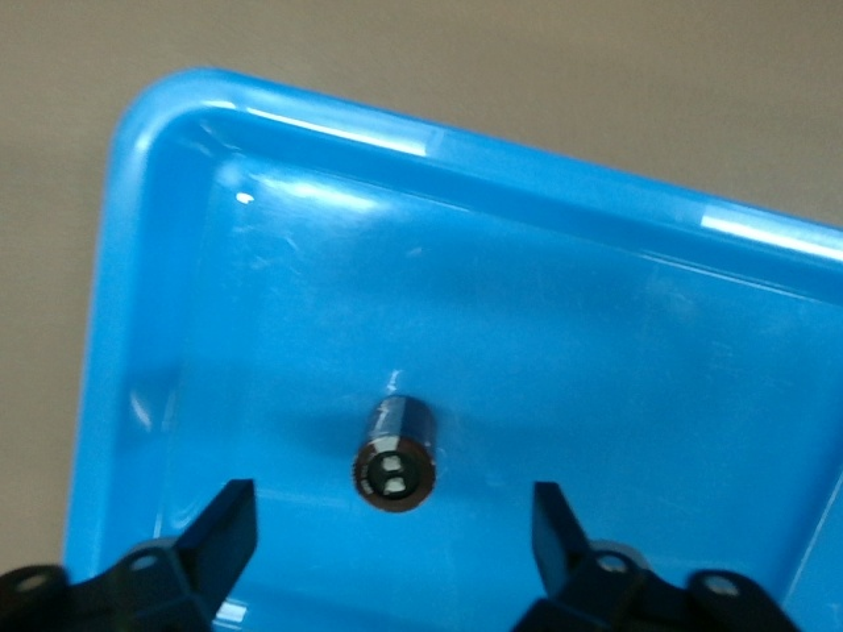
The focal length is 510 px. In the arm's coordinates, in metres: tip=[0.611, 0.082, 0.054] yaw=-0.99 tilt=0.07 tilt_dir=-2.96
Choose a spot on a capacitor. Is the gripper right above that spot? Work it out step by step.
Capacitor: at (393, 464)
Going straight down, the gripper lands at: (397, 490)
Error right in the image ~ -0.001 m
Error up in the image ~ 0.009 m
Image right, in the arm's axes = (cos(yaw), sin(yaw)) = (cos(-0.99), sin(-0.99)) = (0.549, -0.836)
Image up, in the arm's axes = (-sin(yaw), cos(yaw)) = (0.836, 0.549)
Move = error right * image right + error up * image up = -0.001 * (0.549, -0.836) + 0.009 * (0.836, 0.549) = (0.007, 0.006) m
Target = tip + move = (0.611, 0.082) + (0.007, 0.006) = (0.618, 0.088) m
Length of the move = sqrt(0.007**2 + 0.006**2) = 0.009 m
Lined up (within 0.02 m)? 0.009 < 0.02, so yes
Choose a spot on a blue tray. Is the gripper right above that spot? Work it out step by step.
Blue tray: at (615, 336)
Going straight down, the gripper lands at: (397, 490)
Error right in the image ~ 0.088 m
Error up in the image ~ 0.046 m
Image right, in the arm's axes = (cos(yaw), sin(yaw)) = (cos(-0.99), sin(-0.99)) = (0.549, -0.836)
Image up, in the arm's axes = (-sin(yaw), cos(yaw)) = (0.836, 0.549)
Move = error right * image right + error up * image up = 0.088 * (0.549, -0.836) + 0.046 * (0.836, 0.549) = (0.087, -0.048) m
Target = tip + move = (0.611, 0.082) + (0.087, -0.048) = (0.698, 0.034) m
Length of the move = sqrt(0.087**2 + (-0.048)**2) = 0.099 m
Lined up (within 0.02 m)? 0.099 >= 0.02, so no
